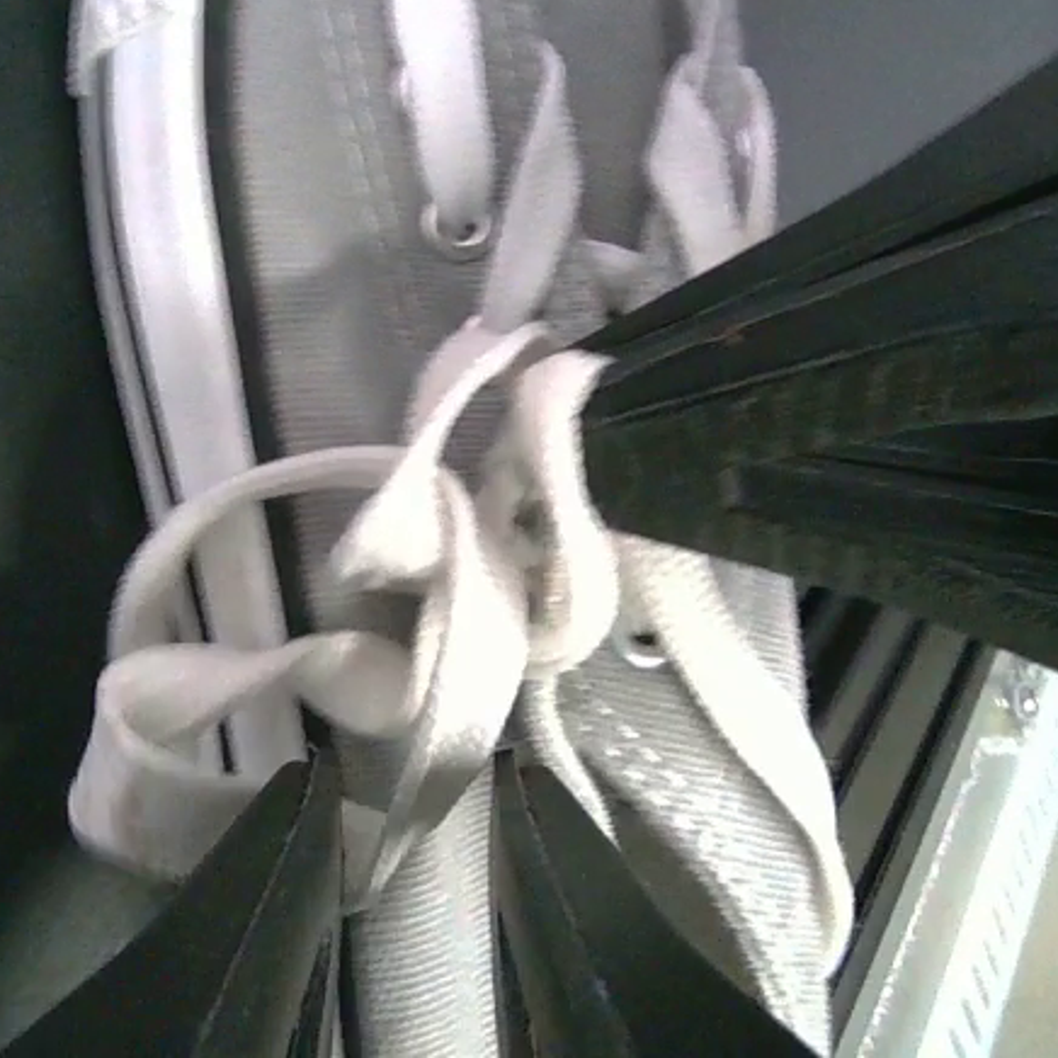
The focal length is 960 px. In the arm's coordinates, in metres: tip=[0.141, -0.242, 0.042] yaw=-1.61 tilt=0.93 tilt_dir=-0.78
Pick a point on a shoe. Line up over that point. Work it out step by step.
Shoe: pixel (404, 141)
Going straight down, the gripper lands at: (416, 812)
Error right in the picture ≈ -0.001 m
Error up in the picture ≈ 0.074 m
Picture right, in the arm's axes = (cos(yaw), sin(yaw)) = (cos(-1.61), sin(-1.61)) = (-0.039, -0.999)
Picture up, in the arm's axes = (-sin(yaw), cos(yaw)) = (0.999, -0.039)
Move = error right × picture right + error up × picture up = -0.001 × (-0.039, -0.999) + 0.074 × (0.999, -0.039) = (0.074, -0.002) m
Goal = tip + move = (0.141, -0.242) + (0.074, -0.002) = (0.215, -0.244) m
Length of the move = √(0.074² + (-0.002)²) = 0.074 m
Lined up before the move (within 0.02 m)? 0.074 ≥ 0.02, so no
